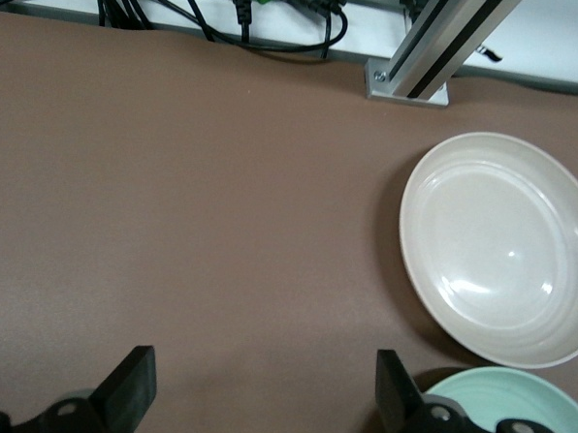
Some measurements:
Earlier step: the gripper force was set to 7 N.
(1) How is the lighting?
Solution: Soft indoor light, slightly dim
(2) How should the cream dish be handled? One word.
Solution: Gently
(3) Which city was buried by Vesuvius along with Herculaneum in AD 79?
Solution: Pompeii was buried by the eruption of Vesuvius in AD 79.
(4) Can you estimate how far the point at (488, 366) is from the point at (350, 415), in centimeters?
Solution: I get 12.2 cm.
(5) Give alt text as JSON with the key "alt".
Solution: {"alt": "Robot gripper above a brown surface with a cream dish, a mint green dish and black cables"}
(6) What's the distance between the beige-pink plate at (505, 244) and the point at (102, 336), in centimeters?
Solution: 33.4 cm or so.
(7) How far back from the lens is the point at (281, 235), in centimeters?
Solution: Somewhere near 29.7 cm.
(8) What depth would a depth sensor at the camera report for the beige-pink plate at (505, 244), in centimeters?
Solution: Approximately 33.1 cm.
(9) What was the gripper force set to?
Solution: The gripper force was set to 7 N.
